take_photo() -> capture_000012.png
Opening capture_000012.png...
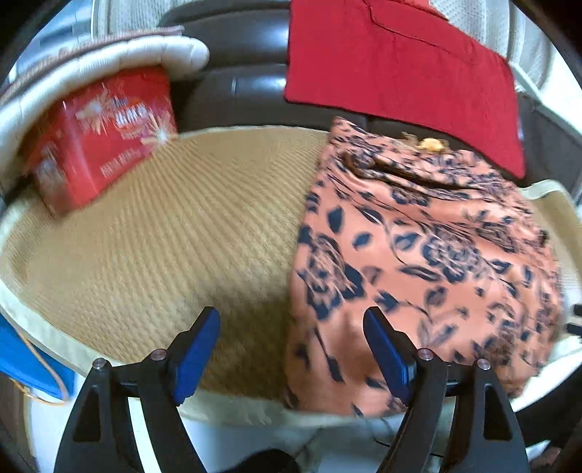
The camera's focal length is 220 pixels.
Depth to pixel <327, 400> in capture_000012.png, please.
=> 4.5 in.
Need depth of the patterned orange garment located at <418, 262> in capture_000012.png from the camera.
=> 6.8 in.
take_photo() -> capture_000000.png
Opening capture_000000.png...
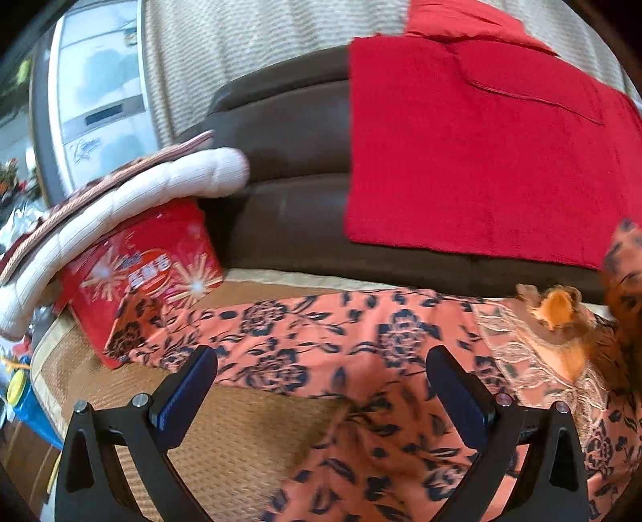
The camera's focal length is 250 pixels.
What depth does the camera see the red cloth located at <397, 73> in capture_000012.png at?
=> 15.1 in.
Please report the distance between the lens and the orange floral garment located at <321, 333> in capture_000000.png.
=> 10.8 in.
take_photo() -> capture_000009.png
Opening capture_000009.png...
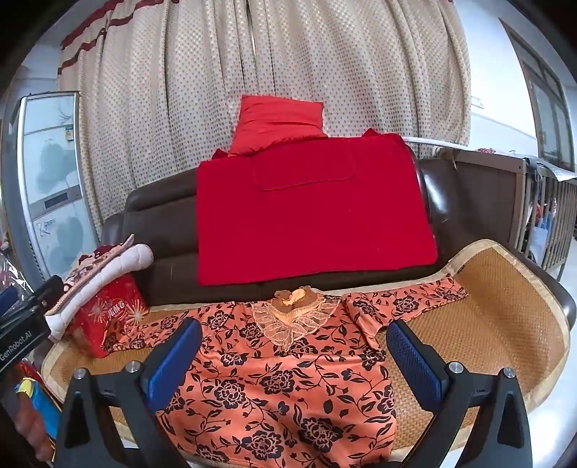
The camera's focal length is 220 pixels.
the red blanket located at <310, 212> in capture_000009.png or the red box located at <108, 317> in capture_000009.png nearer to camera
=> The red box.
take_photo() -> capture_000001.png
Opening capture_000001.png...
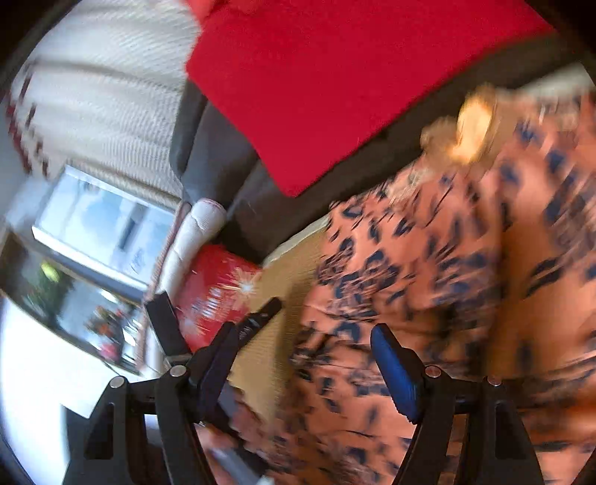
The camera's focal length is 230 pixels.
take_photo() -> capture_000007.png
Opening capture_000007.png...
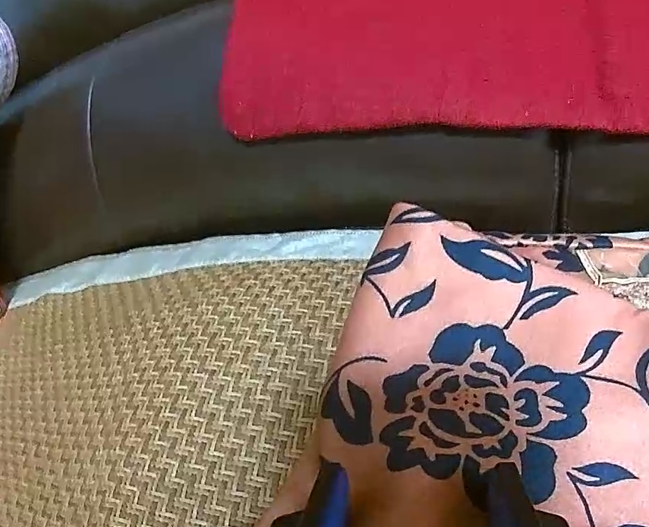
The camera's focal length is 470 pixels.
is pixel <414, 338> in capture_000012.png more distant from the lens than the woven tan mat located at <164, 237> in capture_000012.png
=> No.
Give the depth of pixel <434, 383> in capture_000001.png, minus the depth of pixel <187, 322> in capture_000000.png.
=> -11.1 in.
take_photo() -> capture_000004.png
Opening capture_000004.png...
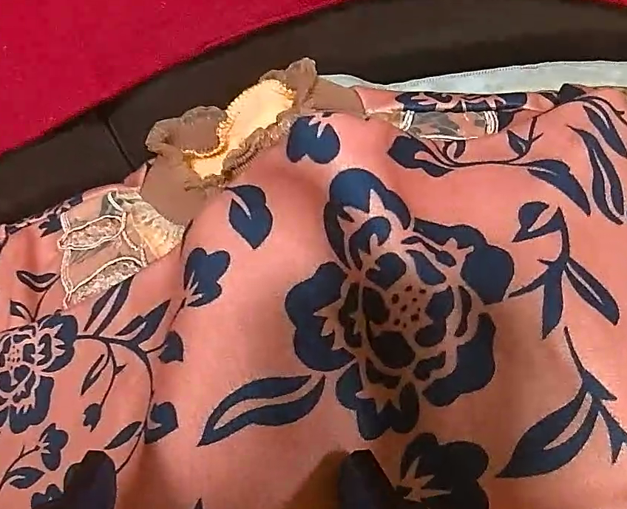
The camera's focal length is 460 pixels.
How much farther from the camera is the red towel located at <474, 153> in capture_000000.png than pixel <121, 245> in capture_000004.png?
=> 4.3 in.
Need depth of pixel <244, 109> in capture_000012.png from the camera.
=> 17.0 in.
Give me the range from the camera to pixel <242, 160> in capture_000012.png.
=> 10.9 in.
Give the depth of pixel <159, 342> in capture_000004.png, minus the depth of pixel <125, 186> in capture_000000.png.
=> -3.3 in.
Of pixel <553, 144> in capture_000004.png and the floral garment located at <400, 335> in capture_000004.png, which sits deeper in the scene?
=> Pixel <553, 144> in capture_000004.png.
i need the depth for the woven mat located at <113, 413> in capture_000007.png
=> 7.8 in.
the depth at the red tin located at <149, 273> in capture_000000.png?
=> 12.7 in.
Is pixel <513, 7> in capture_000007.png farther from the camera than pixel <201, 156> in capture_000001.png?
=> No.
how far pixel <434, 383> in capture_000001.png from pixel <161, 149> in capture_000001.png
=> 45.1 in.
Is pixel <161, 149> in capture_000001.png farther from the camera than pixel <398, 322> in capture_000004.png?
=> Yes.
